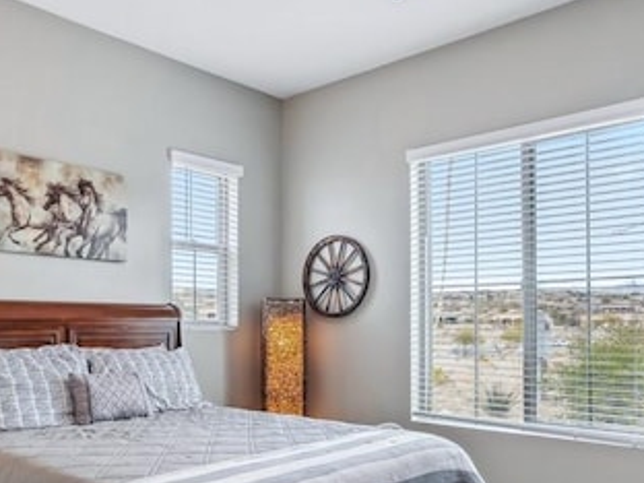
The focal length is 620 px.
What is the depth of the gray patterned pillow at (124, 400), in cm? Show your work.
Opposite edges: (88, 401), (151, 401)
Physical span ≈ 33.1 cm
Span in pixels = 151 - 88 = 63 px
Distance from the camera = focal length · physical span / span in pixels = 620 · 33.1 / 63 = 325.7 cm
